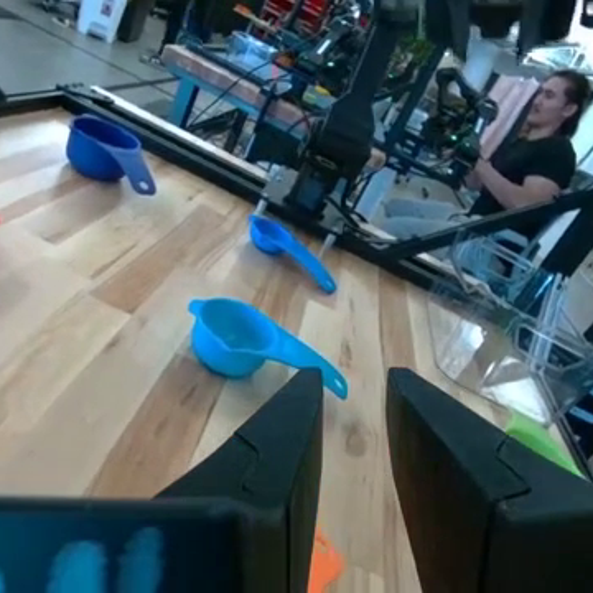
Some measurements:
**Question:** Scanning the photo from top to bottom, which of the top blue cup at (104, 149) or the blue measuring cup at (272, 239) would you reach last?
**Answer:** the blue measuring cup

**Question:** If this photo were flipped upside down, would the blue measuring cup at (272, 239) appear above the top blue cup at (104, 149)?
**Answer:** yes

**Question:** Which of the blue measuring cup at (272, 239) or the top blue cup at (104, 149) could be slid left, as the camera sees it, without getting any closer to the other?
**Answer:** the top blue cup

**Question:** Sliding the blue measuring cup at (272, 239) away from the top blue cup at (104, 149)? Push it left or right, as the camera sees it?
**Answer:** right

